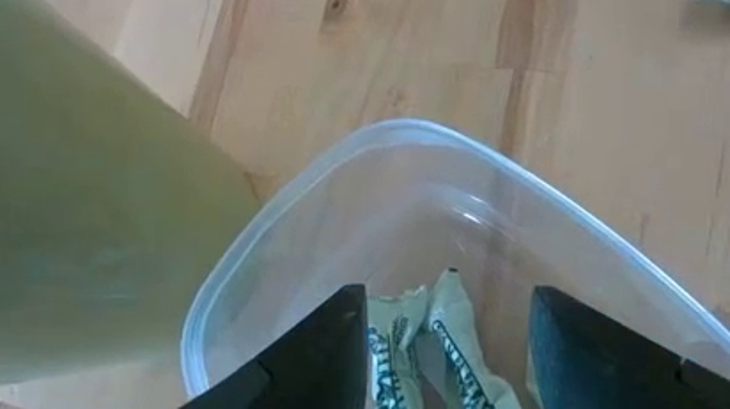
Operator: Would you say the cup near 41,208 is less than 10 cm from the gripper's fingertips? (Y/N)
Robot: Y
